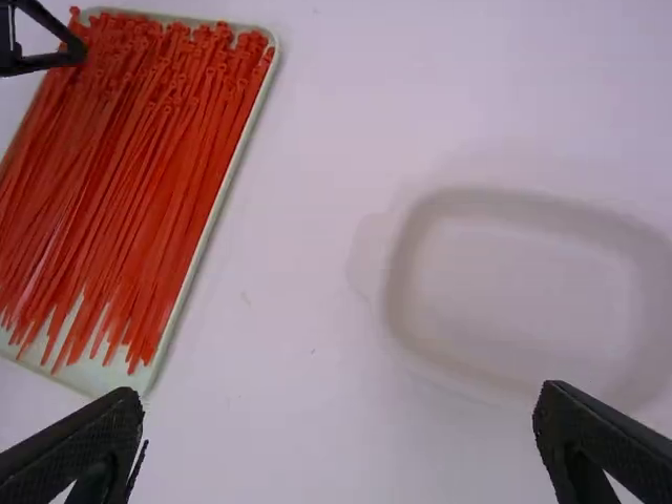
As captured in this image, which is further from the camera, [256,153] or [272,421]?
[256,153]

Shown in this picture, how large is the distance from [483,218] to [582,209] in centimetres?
6.6

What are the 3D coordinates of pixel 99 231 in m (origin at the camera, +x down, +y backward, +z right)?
(-0.024, -0.387, -0.225)

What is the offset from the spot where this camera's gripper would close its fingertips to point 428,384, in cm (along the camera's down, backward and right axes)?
(5.8, -20.4, 6.6)

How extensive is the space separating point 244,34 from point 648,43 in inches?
13.92

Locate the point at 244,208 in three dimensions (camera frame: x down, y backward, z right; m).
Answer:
(-0.043, -0.367, -0.083)

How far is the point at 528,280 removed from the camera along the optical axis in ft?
0.98

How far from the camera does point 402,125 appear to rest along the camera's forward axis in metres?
0.35

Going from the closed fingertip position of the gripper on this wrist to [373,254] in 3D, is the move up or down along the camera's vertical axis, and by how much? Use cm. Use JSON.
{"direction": "up", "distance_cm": 3.6}

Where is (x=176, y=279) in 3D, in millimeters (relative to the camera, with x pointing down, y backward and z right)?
(20, -355, -139)

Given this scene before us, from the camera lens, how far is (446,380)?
10.72 inches

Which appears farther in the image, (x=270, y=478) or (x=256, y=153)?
(x=256, y=153)

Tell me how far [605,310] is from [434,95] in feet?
0.71

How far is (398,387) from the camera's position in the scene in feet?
0.99

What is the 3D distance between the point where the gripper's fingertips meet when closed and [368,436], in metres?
0.23

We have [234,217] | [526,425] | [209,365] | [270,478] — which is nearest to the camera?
[526,425]

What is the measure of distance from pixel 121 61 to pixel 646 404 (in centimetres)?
53.9

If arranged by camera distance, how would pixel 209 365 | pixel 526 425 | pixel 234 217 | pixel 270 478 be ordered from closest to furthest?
pixel 526 425 < pixel 270 478 < pixel 209 365 < pixel 234 217

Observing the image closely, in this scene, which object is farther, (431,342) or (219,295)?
(219,295)

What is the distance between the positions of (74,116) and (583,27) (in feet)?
1.61

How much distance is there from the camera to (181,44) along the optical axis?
0.42 m

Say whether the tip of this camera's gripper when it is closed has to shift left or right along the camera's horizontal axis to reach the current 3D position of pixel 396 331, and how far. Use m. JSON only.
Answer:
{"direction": "right", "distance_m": 0.041}

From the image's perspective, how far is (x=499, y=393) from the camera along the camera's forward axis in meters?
0.28

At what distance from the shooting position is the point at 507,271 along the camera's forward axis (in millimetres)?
304

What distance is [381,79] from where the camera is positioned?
0.37m

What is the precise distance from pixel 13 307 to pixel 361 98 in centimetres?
38.4

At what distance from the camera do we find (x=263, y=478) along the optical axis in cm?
30.7
